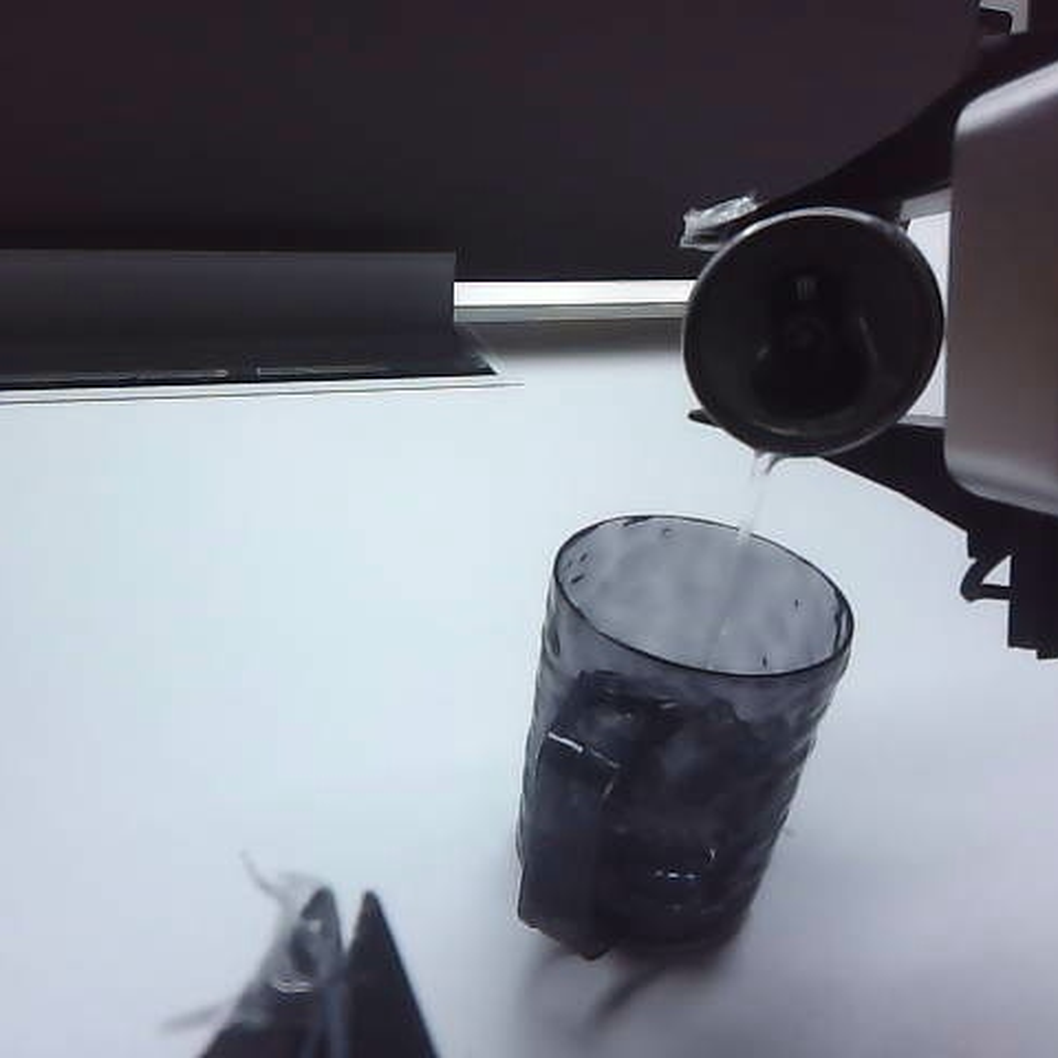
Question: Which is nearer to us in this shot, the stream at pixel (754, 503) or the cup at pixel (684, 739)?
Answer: the cup

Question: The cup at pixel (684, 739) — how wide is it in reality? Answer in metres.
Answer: 0.070 metres

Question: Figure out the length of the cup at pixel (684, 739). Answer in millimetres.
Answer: 122 millimetres

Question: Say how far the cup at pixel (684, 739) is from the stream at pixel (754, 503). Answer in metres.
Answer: 0.306 metres

